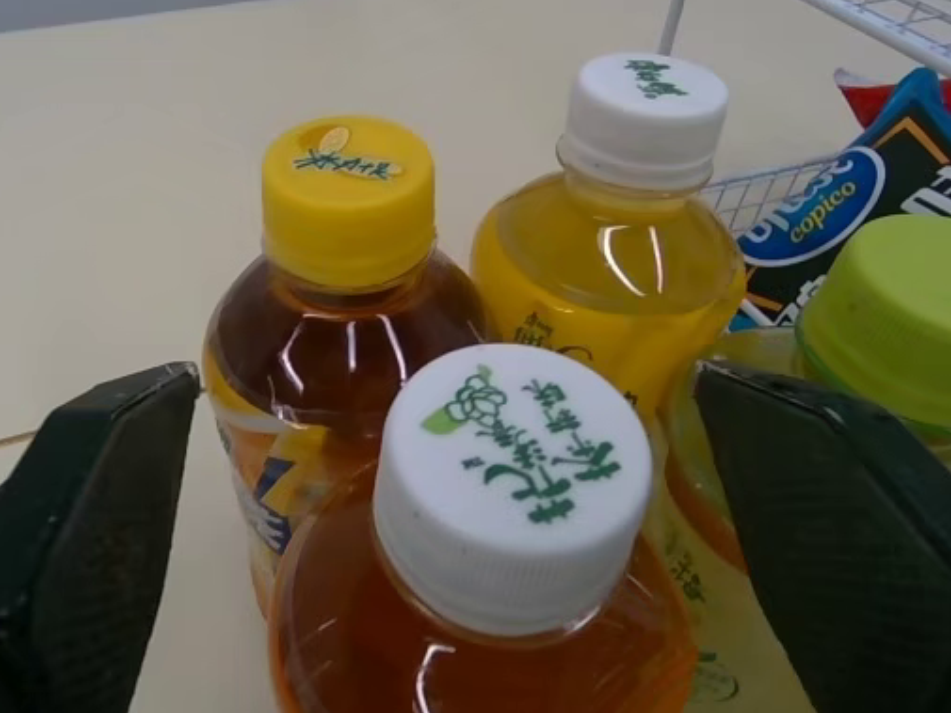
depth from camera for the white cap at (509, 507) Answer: 6.9cm
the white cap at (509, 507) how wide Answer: 2.5cm
